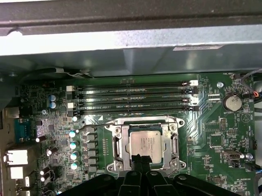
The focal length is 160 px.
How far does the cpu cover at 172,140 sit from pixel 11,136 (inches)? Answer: About 7.7 in, straight-line.
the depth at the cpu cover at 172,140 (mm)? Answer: It's about 203 mm away.
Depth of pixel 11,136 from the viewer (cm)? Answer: Approximately 19.2 cm.
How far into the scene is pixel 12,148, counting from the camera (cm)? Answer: The camera is 18.5 cm from pixel 12,148.
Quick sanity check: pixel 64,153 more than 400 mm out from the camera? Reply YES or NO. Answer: NO.
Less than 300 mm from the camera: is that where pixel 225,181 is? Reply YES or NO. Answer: YES.
